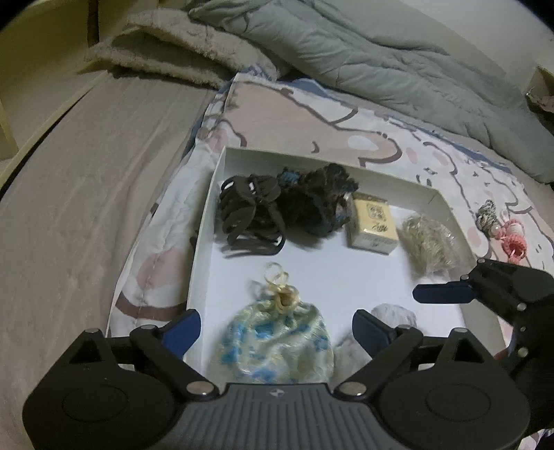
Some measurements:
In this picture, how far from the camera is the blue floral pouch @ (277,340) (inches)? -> It's about 6.5 inches away.
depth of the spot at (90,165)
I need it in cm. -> Its depth is about 29.1 centimeters.
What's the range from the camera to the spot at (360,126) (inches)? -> Looks like 18.4 inches.
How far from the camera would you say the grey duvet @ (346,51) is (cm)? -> The camera is 53.2 centimeters from the grey duvet @ (346,51).
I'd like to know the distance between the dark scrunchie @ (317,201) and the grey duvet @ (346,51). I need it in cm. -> My estimate is 59.8 centimeters.
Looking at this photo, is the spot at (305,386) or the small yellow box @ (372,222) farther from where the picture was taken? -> The small yellow box @ (372,222) is the more distant one.
